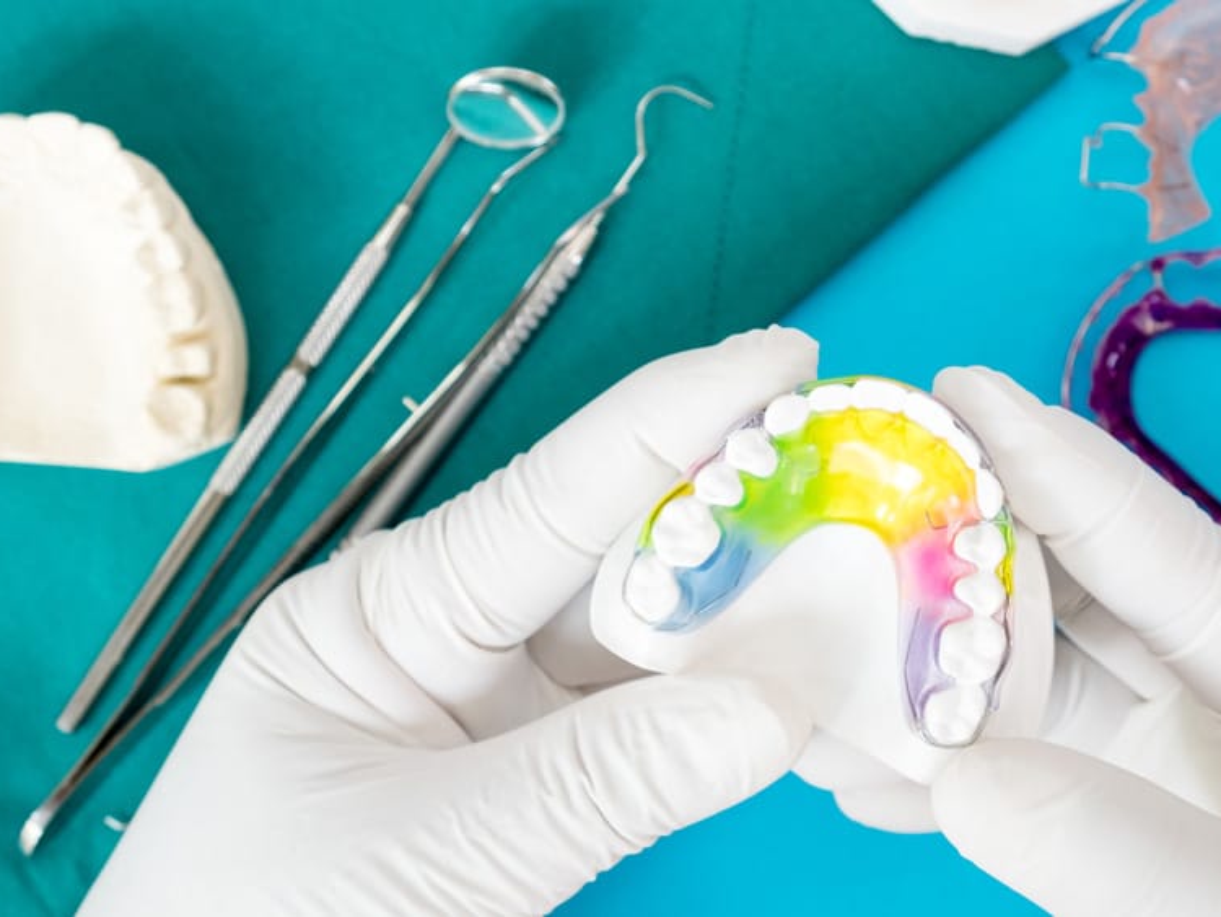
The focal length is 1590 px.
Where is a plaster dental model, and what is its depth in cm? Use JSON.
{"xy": [845, 574], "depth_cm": 24.0}
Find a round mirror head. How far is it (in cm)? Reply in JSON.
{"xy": [507, 108], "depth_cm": 31.1}
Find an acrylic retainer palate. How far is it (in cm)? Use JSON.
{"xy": [875, 492], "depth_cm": 23.9}
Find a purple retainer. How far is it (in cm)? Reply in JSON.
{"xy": [1189, 316], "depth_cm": 31.0}
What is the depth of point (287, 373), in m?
0.297
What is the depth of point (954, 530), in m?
0.236
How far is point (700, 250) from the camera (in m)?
0.316
